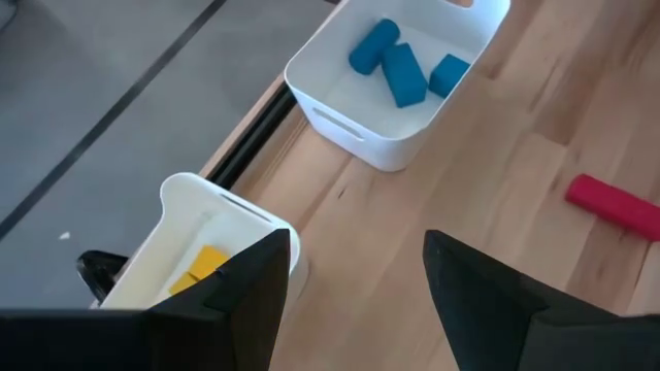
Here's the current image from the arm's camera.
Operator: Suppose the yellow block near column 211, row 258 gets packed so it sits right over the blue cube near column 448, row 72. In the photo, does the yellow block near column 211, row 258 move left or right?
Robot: Right.
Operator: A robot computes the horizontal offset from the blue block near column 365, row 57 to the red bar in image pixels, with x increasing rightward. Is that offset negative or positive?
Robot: Positive.
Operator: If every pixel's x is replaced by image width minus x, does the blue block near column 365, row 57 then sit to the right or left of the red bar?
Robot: Right.
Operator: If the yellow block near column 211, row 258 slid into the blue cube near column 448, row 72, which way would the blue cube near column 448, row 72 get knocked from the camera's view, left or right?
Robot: Right.
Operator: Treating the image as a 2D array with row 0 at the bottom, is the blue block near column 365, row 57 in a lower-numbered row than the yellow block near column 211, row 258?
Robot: No.
